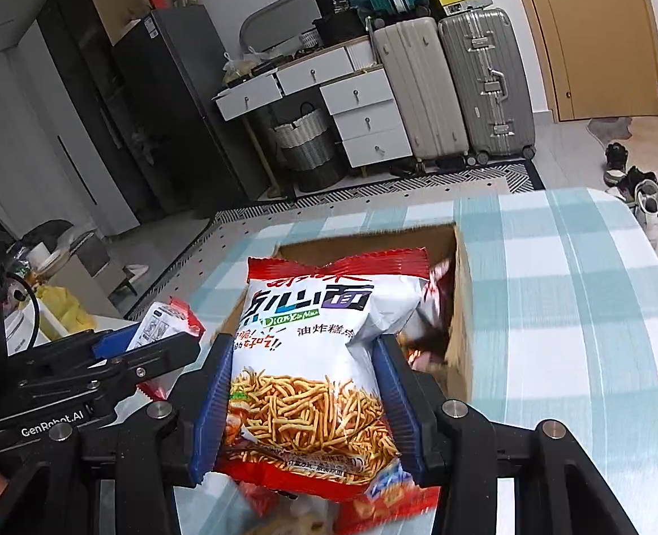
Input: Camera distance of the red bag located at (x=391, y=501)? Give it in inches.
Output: It's roughly 7.5 inches from the lens.
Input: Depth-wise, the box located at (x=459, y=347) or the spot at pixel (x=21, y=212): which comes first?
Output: The box located at (x=459, y=347) is closer to the camera.
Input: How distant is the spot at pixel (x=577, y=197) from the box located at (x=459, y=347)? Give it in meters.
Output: Just about 0.388 meters.
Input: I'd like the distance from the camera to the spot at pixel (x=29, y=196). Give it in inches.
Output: 90.0 inches, roughly.
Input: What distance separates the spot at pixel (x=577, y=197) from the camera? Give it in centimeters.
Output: The depth is 40.5 centimeters.
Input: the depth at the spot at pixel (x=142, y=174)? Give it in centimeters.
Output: Estimated at 238.1 centimeters.
